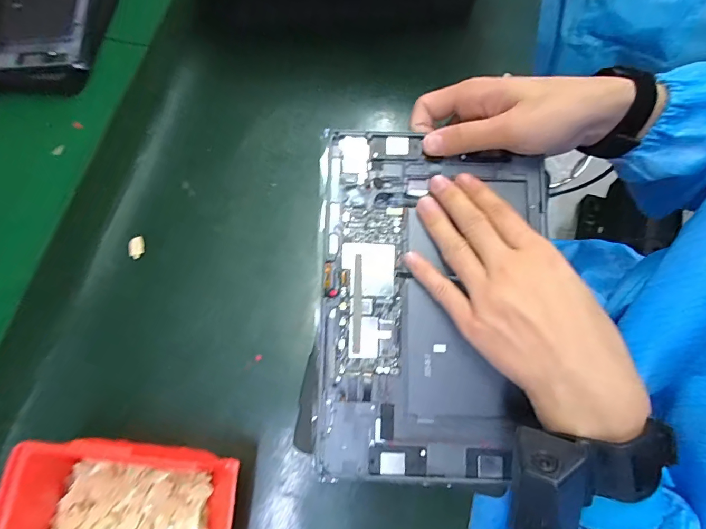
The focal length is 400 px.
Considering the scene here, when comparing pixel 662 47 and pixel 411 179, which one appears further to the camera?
pixel 662 47

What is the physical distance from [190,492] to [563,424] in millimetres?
251

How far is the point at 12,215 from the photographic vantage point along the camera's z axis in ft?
1.201

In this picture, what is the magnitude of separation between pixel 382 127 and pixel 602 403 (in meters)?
0.293

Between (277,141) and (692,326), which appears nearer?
(692,326)

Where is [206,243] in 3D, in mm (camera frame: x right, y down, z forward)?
(-132, -19, 358)

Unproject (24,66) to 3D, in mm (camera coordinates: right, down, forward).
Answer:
(-312, -189, 380)

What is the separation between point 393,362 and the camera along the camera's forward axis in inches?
11.49

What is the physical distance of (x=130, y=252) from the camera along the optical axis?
35.0cm

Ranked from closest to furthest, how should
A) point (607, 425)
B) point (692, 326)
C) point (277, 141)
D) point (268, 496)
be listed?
point (607, 425) → point (692, 326) → point (268, 496) → point (277, 141)

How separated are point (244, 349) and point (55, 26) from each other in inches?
14.77

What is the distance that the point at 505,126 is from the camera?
0.286m

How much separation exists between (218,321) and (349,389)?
13.5 centimetres

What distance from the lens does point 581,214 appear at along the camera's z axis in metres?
1.086

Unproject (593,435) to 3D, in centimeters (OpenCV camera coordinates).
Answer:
(12.9, 9.2, 21.4)

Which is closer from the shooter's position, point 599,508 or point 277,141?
point 599,508

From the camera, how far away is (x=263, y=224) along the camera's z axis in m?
0.364

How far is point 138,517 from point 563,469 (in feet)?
0.899

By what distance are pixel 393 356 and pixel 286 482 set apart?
0.412 ft

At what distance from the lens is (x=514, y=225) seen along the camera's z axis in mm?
274

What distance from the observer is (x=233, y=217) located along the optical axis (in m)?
0.366

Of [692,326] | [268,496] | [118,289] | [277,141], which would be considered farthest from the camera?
[277,141]

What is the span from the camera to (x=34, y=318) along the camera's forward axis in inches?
12.92
